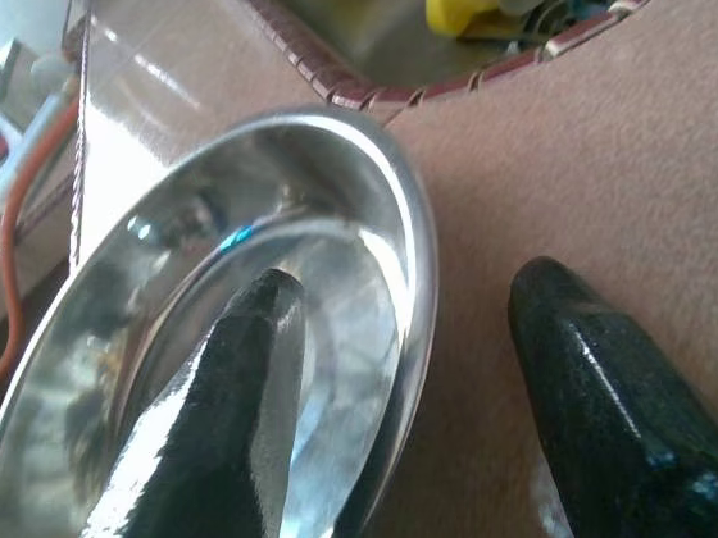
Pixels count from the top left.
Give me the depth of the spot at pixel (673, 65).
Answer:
11.0 cm
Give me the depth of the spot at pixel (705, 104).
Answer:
10.1 cm
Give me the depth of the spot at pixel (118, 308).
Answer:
17.9 cm
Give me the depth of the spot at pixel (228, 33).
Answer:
29.1 cm
